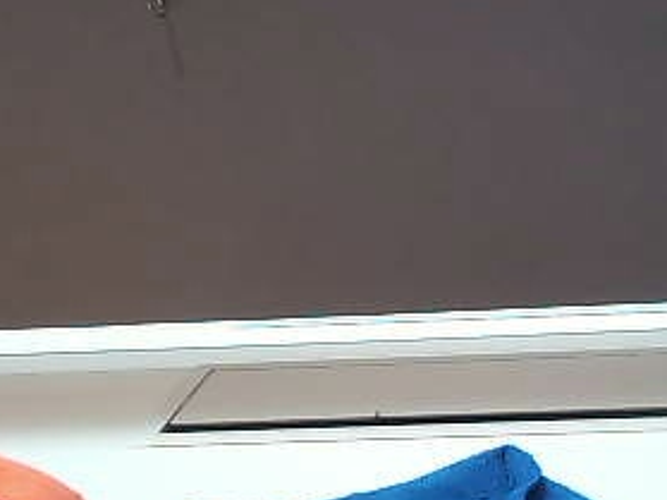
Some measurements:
1. What's the range from the camera to point (x=646, y=211)?
a. 2.968 meters
b. 0.308 meters
c. 1.394 meters
d. 0.655 meters
d
2. Tell me how far into the scene point (x=500, y=25) sits, measured from the camera.
a. 0.640 meters
b. 3.041 meters
c. 1.395 meters
d. 6.631 meters
a
3. depth of point (x=190, y=405)
a. 0.656 meters
b. 0.298 meters
c. 0.062 meters
d. 0.135 meters
a
4. Which of these two is further from the camera: point (x=266, y=446), point (x=101, y=92)?
a. point (x=266, y=446)
b. point (x=101, y=92)
b
5. the depth at point (x=280, y=204)?
a. 0.354 meters
b. 2.746 meters
c. 0.701 meters
d. 1.387 meters
c
